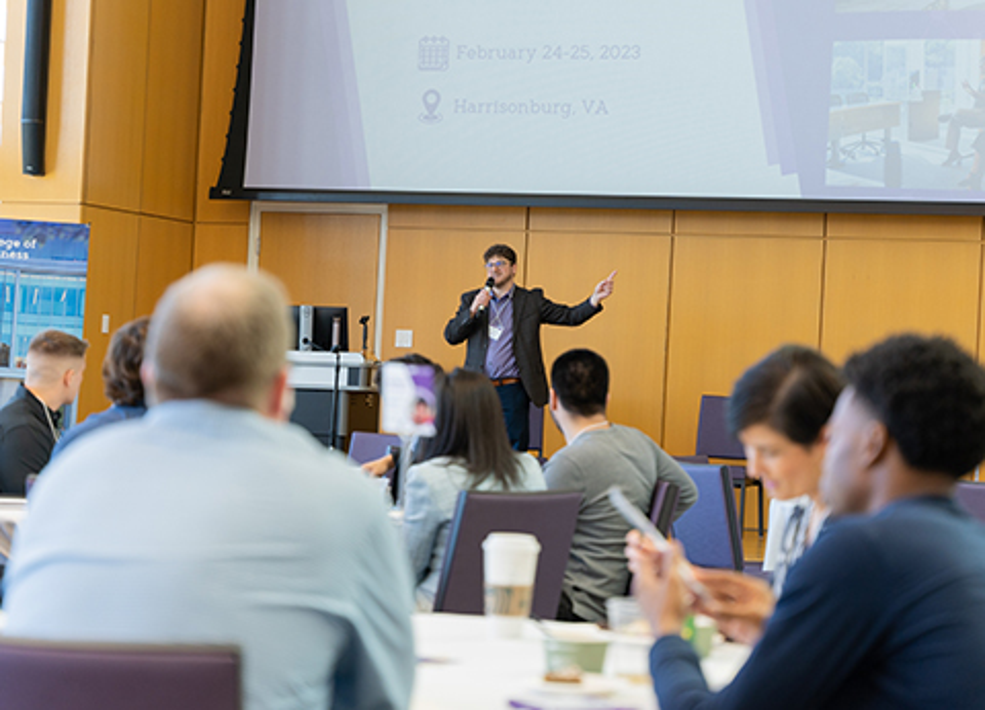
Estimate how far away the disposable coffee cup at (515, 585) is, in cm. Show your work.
Edges: (511, 532), (511, 637)
Real size ≈ 17.9 cm
Size in the image = 637 − 532 = 105 px
Focal length ≈ 2150 px
Depth = focal length × real size ÷ size in the image = 2150 × 17.9 ÷ 105 = 366.5 cm
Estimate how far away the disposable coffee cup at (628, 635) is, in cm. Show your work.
Edges: (630, 597), (628, 680)
Real size ≈ 12.6 cm
Size in the image = √((630 − 628)² + (680 − 597)²) = 83 px
Depth = focal length × real size ÷ size in the image = 2150 × 12.6 ÷ 83 = 326.4 cm
